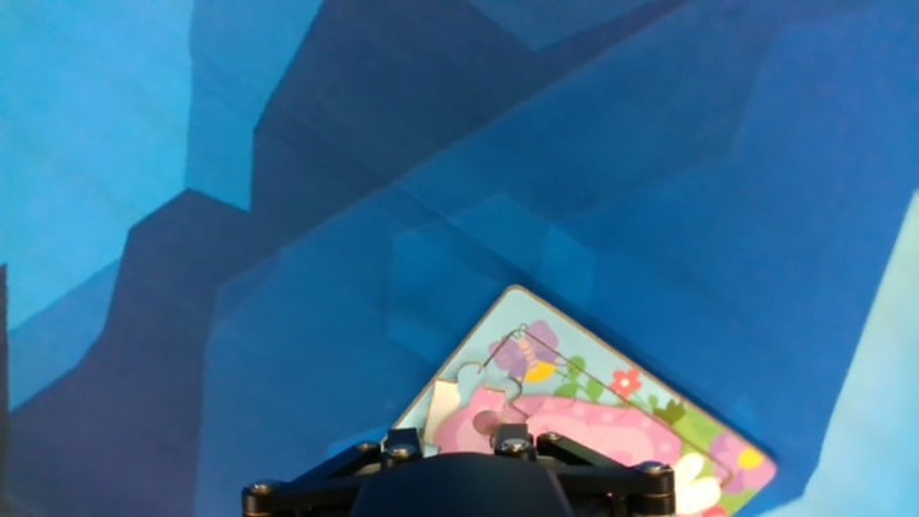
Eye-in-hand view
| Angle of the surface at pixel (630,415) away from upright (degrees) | 89 |
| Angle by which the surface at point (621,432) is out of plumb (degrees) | 83 |
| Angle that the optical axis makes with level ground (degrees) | 70 |
